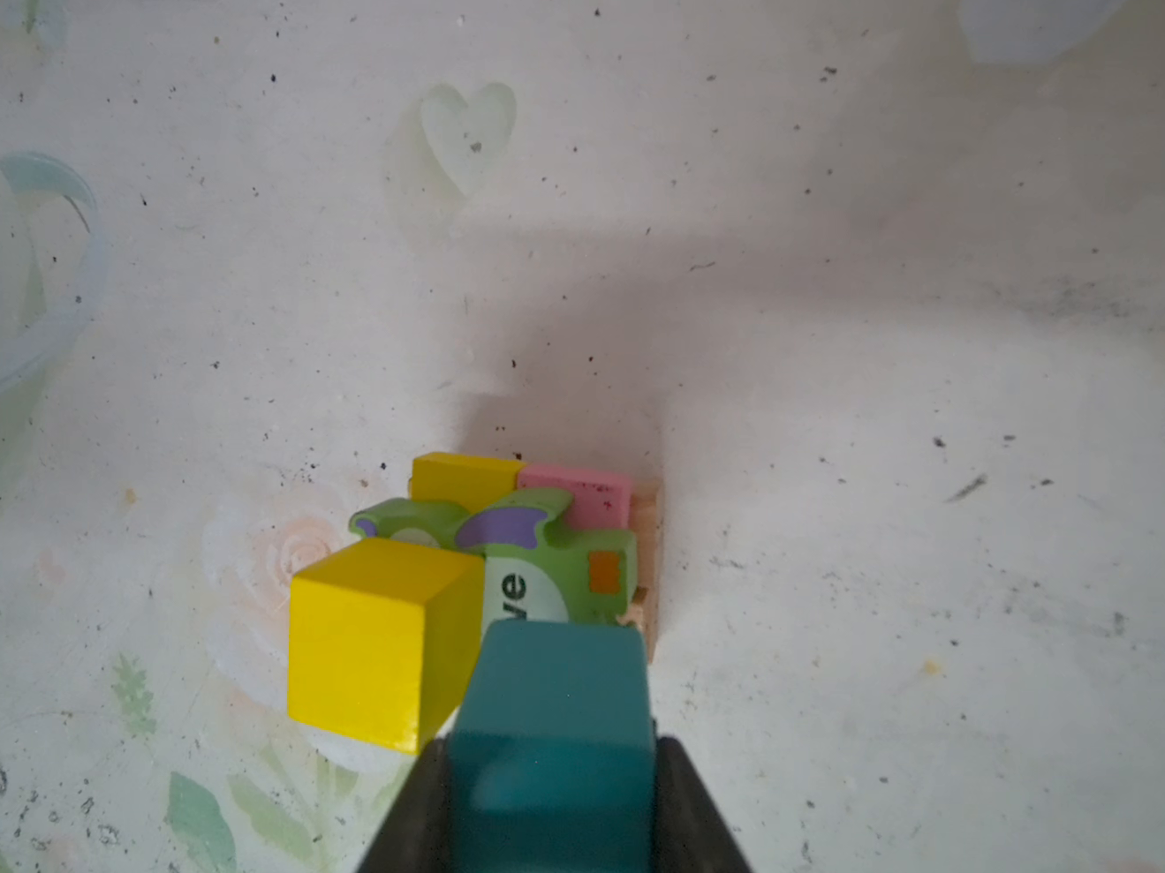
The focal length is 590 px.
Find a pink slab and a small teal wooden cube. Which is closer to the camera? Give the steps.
Pink slab: at (600, 492), depth ≈ 14.8 cm
Small teal wooden cube: at (553, 738), depth ≈ 8.4 cm
Depths: 8.4 < 14.8
Closer to the camera: small teal wooden cube
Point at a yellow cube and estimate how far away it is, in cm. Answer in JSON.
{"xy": [388, 605], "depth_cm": 11.2}
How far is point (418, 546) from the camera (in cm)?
13.7
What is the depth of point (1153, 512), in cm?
15.5
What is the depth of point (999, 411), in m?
0.16
